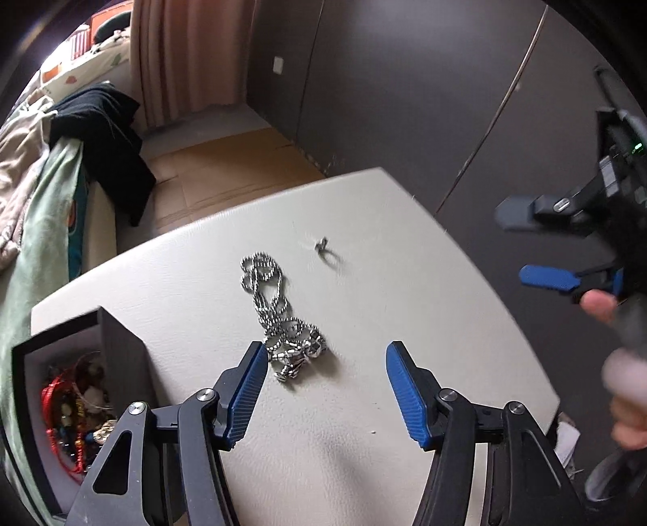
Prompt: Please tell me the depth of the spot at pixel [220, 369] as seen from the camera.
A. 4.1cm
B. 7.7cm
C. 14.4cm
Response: C.

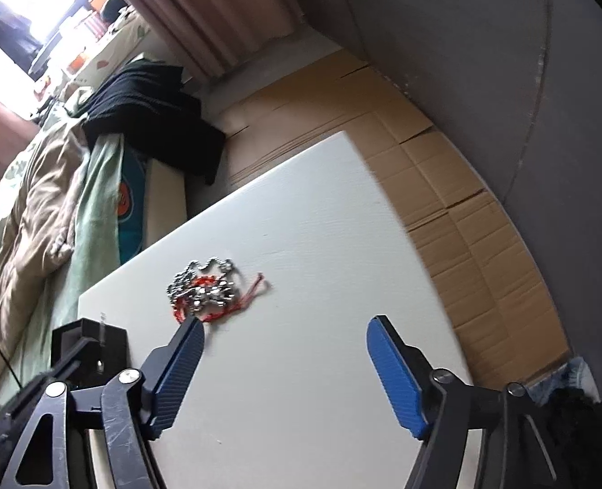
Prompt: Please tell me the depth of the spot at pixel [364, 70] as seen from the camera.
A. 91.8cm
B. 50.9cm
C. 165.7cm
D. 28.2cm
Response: A.

